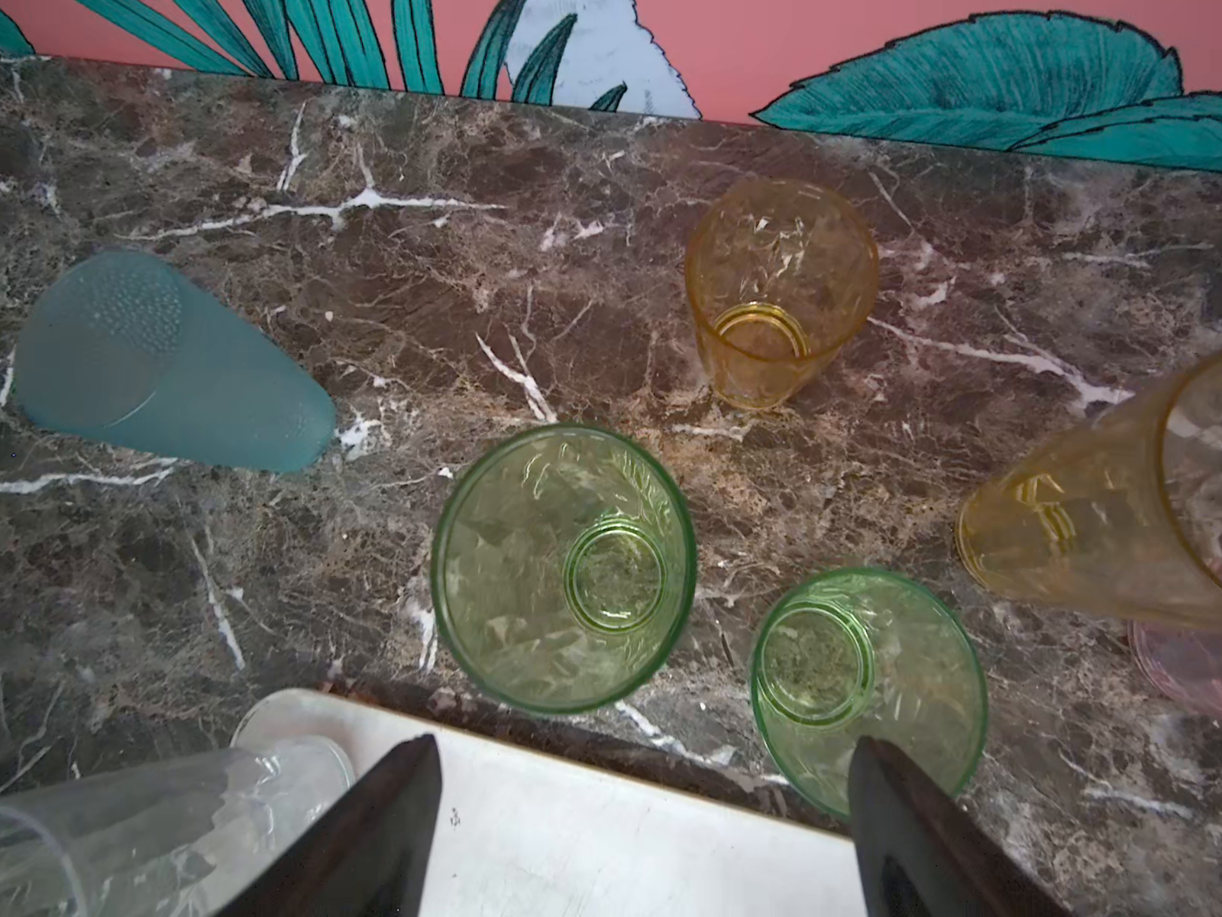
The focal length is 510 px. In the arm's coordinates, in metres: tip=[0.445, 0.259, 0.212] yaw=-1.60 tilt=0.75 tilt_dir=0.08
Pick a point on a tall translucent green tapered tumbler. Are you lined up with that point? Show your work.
Tall translucent green tapered tumbler: at (144, 371)
Where the gripper would land, going straight down: (675, 676)
Gap right in the image ~ -0.221 m
Gap up in the image ~ 0.119 m
Image right, in the arm's axes = (cos(yaw), sin(yaw)) = (cos(-1.60), sin(-1.60)) = (-0.029, -1.000)
Image up, in the arm's axes = (-sin(yaw), cos(yaw)) = (1.000, -0.029)
Move = gap right * image right + gap up * image up = -0.221 * (-0.029, -1.000) + 0.119 * (1.000, -0.029) = (0.125, 0.218) m
Goal = tip + move = (0.445, 0.259) + (0.125, 0.218) = (0.570, 0.477) m
Distance to move = sqrt(0.125**2 + 0.218**2) = 0.251 m
Lined up (within 0.02 m)? 0.251 >= 0.02, so no
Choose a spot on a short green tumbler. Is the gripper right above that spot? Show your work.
Short green tumbler: at (593, 575)
Where the gripper would land, going straight down: (675, 676)
Gap right in the image ~ -0.046 m
Gap up in the image ~ 0.050 m
Image right, in the arm's axes = (cos(yaw), sin(yaw)) = (cos(-1.60), sin(-1.60)) = (-0.029, -1.000)
Image up, in the arm's axes = (-sin(yaw), cos(yaw)) = (1.000, -0.029)
Move = gap right * image right + gap up * image up = -0.046 * (-0.029, -1.000) + 0.050 * (1.000, -0.029) = (0.051, 0.045) m
Goal = tip + move = (0.445, 0.259) + (0.051, 0.045) = (0.496, 0.304) m
Distance to move = sqrt(0.051**2 + 0.045**2) = 0.068 m
Lined up (within 0.02 m)? 0.068 >= 0.02, so no
